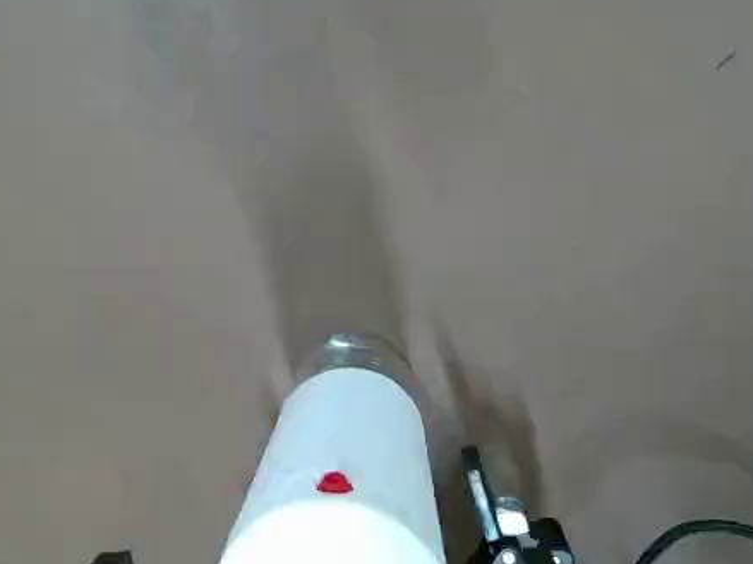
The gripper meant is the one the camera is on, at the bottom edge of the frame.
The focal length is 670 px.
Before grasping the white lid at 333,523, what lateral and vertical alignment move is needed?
right: 0.1 centimetres, up: 1.1 centimetres
